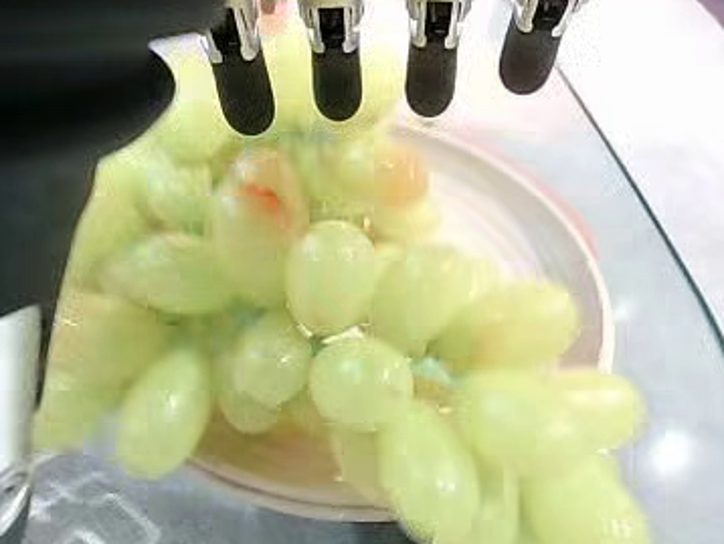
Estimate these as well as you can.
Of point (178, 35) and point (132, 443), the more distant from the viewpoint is point (132, 443).
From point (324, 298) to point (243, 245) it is 0.03 m.
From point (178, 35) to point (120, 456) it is 0.14 m.
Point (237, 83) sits 0.16 m from the camera.
